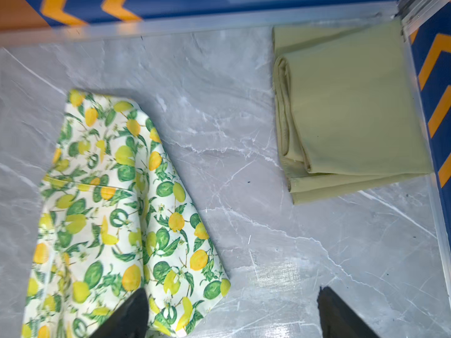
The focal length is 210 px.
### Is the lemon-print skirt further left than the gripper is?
yes

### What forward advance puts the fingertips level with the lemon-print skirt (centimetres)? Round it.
11 cm

